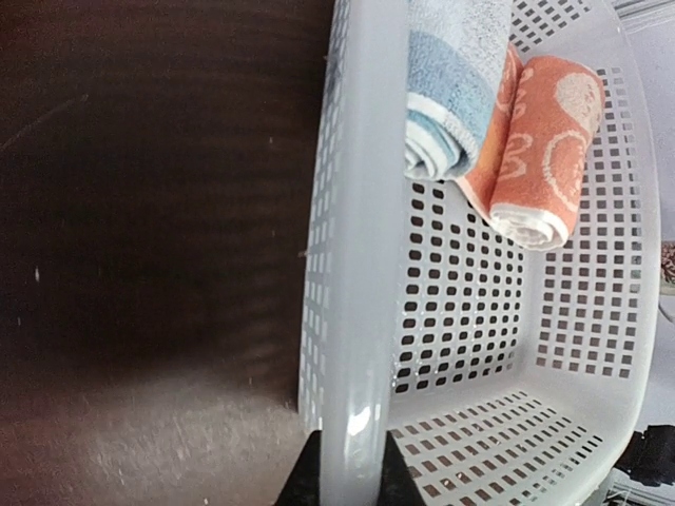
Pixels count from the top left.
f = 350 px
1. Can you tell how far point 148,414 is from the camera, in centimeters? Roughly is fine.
13 centimeters.
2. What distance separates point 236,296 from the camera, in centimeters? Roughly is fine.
15 centimeters.
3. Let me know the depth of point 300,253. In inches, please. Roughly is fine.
7 inches.
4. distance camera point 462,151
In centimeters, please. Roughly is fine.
14 centimeters.
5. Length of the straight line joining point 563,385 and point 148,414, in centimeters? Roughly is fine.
27 centimeters.
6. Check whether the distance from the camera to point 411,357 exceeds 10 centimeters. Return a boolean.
True
